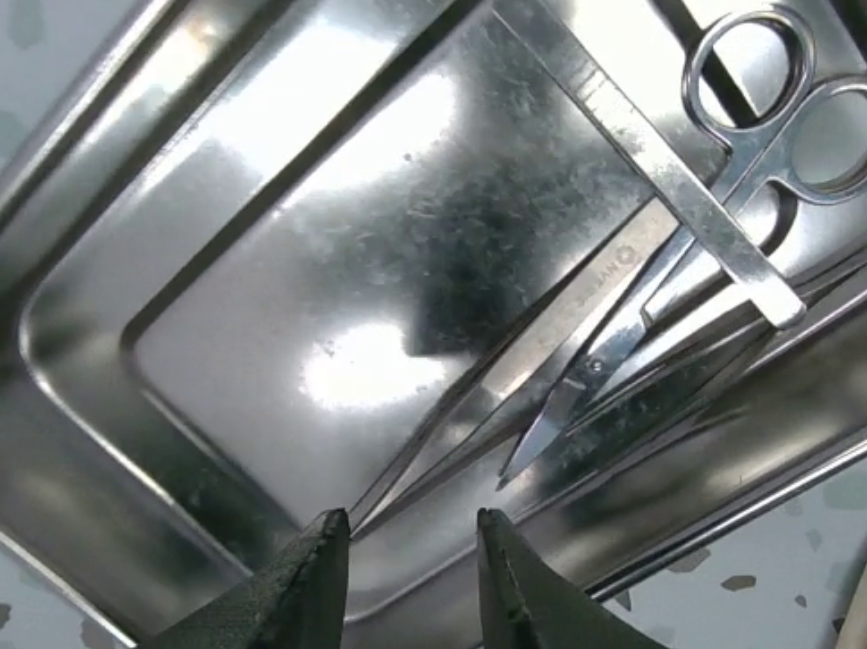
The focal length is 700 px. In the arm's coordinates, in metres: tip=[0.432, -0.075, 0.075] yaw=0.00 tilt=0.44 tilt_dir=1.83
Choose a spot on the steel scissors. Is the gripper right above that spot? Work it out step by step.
Steel scissors: at (760, 147)
Where the gripper would land: (445, 409)
Offset right in the picture ≈ 0.074 m
Offset up in the picture ≈ 0.073 m
Picture right, in the arm's axes = (cos(yaw), sin(yaw)) = (cos(0.00), sin(0.00)) = (1.000, 0.000)
Picture up, in the arm's axes = (-sin(yaw), cos(yaw)) = (0.000, 1.000)
Move = offset right * picture right + offset up * picture up = 0.074 * (1.000, 0.000) + 0.073 * (0.000, 1.000) = (0.074, 0.073) m
Goal = tip + move = (0.432, -0.075) + (0.074, 0.073) = (0.506, -0.002) m
Length of the move = sqrt(0.074^2 + 0.073^2) = 0.104 m
Lined up (within 0.02 m)? 0.104 >= 0.02, so no
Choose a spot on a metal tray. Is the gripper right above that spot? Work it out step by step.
Metal tray: at (308, 190)
Where the gripper would land: (445, 409)
Offset right in the picture ≈ -0.035 m
Offset up in the picture ≈ 0.060 m
Picture right, in the arm's axes = (cos(yaw), sin(yaw)) = (cos(0.00), sin(0.00)) = (1.000, 0.000)
Picture up, in the arm's axes = (-sin(yaw), cos(yaw)) = (0.000, 1.000)
Move = offset right * picture right + offset up * picture up = -0.035 * (1.000, 0.000) + 0.060 * (0.000, 1.000) = (-0.035, 0.060) m
Goal = tip + move = (0.432, -0.075) + (-0.035, 0.060) = (0.397, -0.015) m
Length of the move = sqrt((-0.035)^2 + 0.060^2) = 0.069 m
Lined up (within 0.02 m)? 0.069 >= 0.02, so no
